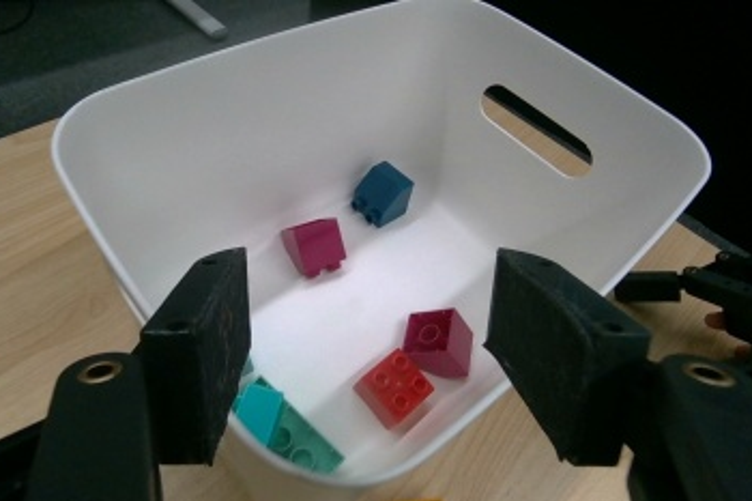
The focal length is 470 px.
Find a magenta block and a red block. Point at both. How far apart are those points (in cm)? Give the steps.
Magenta block: at (439, 334), depth ≈ 27.4 cm
Red block: at (392, 388), depth ≈ 26.1 cm
Gap in the image plane ≈ 4.1 cm
Depth gap = 27.4 − 26.1 = 1.3 cm
Straight-line distance = √(gap in the image plane² + depth gap²) = √(4.1² + 1.3²) = 4.3 cm
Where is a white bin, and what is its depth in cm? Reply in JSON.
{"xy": [218, 151], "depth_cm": 25.0}
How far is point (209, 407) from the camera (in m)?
0.076
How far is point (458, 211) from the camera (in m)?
0.362
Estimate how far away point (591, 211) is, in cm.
28.2
